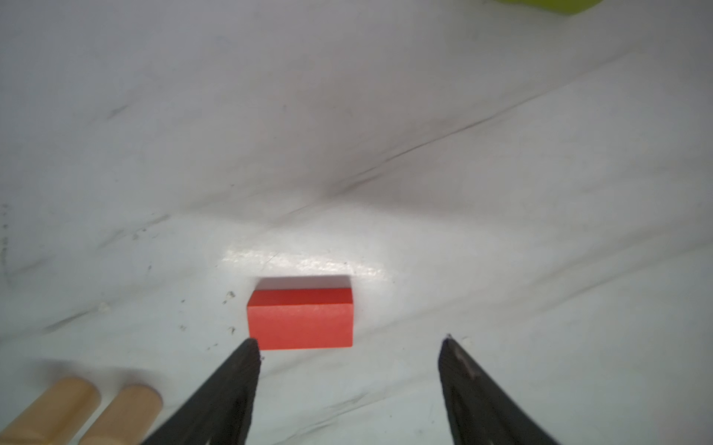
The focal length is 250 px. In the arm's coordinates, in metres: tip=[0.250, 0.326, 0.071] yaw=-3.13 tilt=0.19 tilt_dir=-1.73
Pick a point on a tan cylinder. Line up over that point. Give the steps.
Tan cylinder: pixel (122, 425)
Going straight down, the gripper lands at: (342, 270)
Gap right in the picture ≈ -0.131 m
Gap up in the picture ≈ -0.081 m
Picture right, in the arm's axes = (cos(yaw), sin(yaw)) = (cos(-3.13), sin(-3.13)) = (-1.000, -0.012)
Picture up, in the arm's axes = (-sin(yaw), cos(yaw)) = (0.012, -1.000)
Move = gap right × picture right + gap up × picture up = -0.131 × (-1.000, -0.012) + (-0.081) × (0.012, -1.000) = (0.130, 0.083) m
New position = tip + move = (0.250, 0.326) + (0.130, 0.083) = (0.380, 0.409) m
Distance to move = √(0.130² + 0.083²) = 0.154 m
Lined up before moving (within 0.02 m)? 0.154 ≥ 0.02, so no
